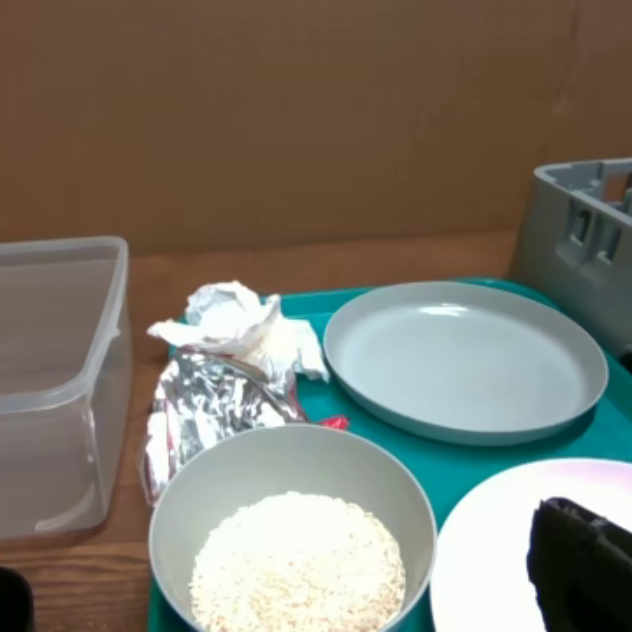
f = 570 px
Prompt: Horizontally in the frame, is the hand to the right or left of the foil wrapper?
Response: right

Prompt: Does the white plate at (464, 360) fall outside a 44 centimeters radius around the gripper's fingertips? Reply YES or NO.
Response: NO

